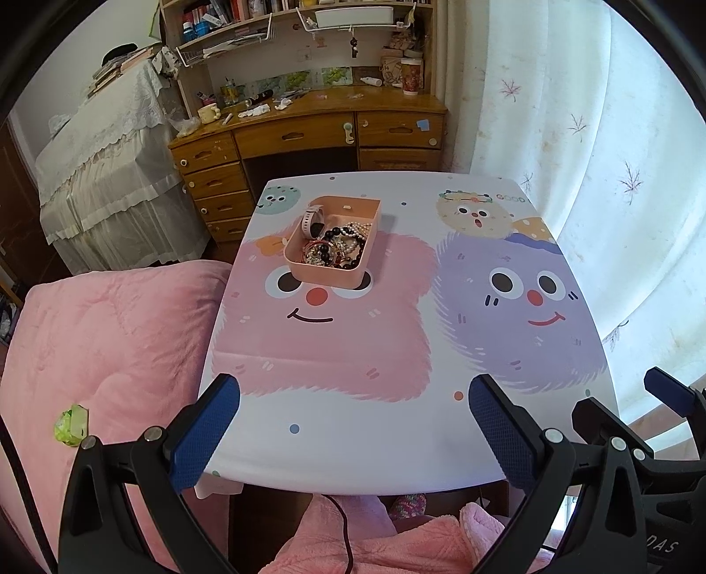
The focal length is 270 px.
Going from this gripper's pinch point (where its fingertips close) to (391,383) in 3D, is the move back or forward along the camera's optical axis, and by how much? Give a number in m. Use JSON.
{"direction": "forward", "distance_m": 0.204}

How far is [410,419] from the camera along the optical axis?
0.306m

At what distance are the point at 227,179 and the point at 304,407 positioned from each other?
1108mm

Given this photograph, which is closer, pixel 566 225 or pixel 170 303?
pixel 566 225

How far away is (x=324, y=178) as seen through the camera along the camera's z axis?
2.020 feet

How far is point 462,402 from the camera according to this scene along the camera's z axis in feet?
1.018

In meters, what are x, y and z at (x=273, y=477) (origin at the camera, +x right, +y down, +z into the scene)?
(-0.096, 0.220, 0.273)

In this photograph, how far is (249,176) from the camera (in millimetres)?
1060

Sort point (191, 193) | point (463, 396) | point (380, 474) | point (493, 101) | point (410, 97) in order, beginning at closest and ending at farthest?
point (380, 474) < point (463, 396) < point (493, 101) < point (410, 97) < point (191, 193)

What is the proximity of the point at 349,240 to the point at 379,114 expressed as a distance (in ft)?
2.209

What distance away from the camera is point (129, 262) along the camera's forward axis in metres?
1.276

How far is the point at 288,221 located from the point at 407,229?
0.239 meters

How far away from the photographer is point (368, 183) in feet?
1.937

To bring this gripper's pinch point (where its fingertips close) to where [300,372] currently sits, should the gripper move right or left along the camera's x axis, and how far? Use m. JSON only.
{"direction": "left", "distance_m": 0.068}

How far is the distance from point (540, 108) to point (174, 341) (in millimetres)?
1009

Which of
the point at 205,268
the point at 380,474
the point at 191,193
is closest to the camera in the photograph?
the point at 380,474

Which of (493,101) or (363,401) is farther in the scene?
(493,101)

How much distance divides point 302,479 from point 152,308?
605mm

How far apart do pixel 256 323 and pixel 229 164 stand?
933mm

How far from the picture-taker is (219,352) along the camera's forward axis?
1.229 ft

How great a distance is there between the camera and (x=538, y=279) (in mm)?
405

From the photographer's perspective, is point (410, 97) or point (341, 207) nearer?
point (341, 207)

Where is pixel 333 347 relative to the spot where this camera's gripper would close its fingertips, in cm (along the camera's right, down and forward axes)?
(-2.5, 3.1, 23.8)

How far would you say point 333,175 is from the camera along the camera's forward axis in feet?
2.046

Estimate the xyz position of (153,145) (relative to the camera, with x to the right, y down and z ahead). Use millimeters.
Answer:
(-921, -715, 859)

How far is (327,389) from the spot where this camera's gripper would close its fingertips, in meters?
0.223

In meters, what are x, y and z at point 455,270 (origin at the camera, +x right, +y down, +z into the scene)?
(0.174, -0.049, 0.429)
